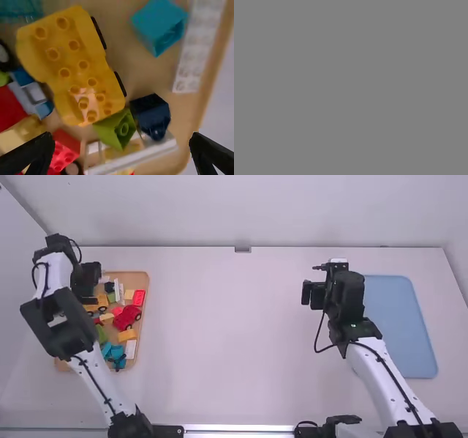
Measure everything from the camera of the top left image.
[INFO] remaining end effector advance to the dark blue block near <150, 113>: 0.045 meters
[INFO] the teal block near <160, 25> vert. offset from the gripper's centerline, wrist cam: up by 0.068 meters
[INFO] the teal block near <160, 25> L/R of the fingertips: right
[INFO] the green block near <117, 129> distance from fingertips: 0.053 meters
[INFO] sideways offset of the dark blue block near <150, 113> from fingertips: right by 0.030 meters
